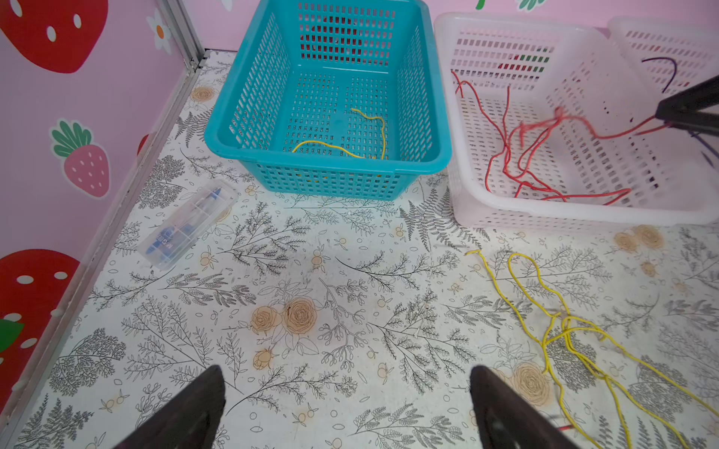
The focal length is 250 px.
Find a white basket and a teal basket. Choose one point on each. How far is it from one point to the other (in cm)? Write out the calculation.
White basket: at (585, 80), depth: about 39.2 cm
Teal basket: at (325, 58), depth: about 48.1 cm
Offset in the image plane: about 42.3 cm
Depth offset = 48.1 - 39.2 = 8.9 cm
Distance = sqrt(offset in the image plane^2 + depth offset^2) = sqrt(42.3^2 + 8.9^2) = 43.2 cm
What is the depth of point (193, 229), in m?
0.32
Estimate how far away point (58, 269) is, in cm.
31.5
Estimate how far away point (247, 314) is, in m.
0.29
